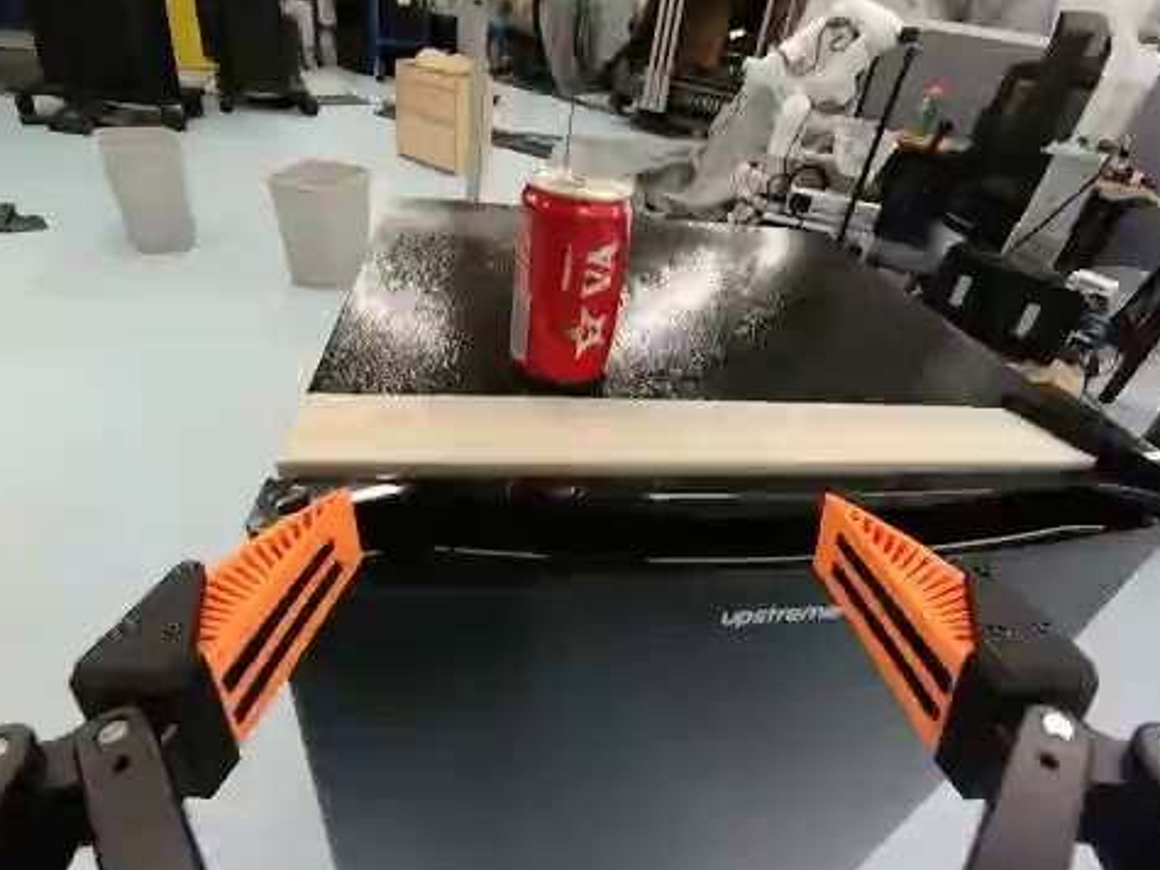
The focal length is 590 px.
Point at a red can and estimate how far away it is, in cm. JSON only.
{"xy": [572, 274], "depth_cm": 30.2}
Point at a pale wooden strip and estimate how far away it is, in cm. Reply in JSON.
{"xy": [694, 433], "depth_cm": 30.5}
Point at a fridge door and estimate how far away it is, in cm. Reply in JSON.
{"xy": [572, 739], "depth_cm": 32.2}
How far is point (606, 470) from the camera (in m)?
0.28
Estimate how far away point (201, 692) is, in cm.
11.2
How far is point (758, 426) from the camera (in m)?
0.32
